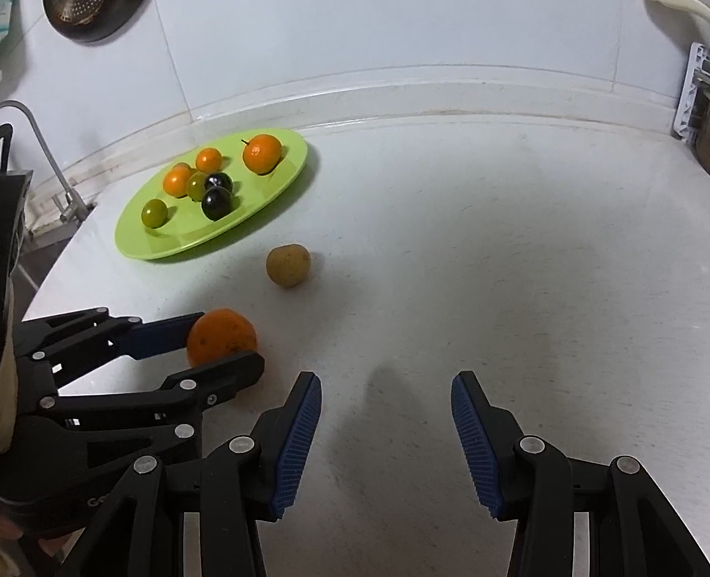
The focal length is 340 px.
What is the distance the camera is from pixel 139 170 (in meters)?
0.44

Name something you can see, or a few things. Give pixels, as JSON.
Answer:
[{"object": "faucet", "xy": [44, 151]}]

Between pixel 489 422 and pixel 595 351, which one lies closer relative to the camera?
pixel 489 422

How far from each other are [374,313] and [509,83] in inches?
13.44

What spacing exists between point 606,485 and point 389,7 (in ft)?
1.41

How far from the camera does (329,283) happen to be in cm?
21.6

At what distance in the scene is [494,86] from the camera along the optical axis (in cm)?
33.3

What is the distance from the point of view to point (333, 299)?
0.679 ft

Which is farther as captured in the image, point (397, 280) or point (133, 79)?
point (133, 79)

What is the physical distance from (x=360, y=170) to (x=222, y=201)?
12.7cm

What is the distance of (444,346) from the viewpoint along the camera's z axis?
0.17 metres

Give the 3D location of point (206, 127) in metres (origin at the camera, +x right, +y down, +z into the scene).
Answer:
(-0.207, -0.217, 0.397)

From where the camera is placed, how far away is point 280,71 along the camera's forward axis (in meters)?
0.35

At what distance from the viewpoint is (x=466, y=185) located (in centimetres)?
26.4

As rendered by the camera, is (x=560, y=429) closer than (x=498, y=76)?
Yes

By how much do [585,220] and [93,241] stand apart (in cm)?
51.9

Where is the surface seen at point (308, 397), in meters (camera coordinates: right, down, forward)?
(-0.015, 0.035, 0.105)

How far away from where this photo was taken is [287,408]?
0.316 feet
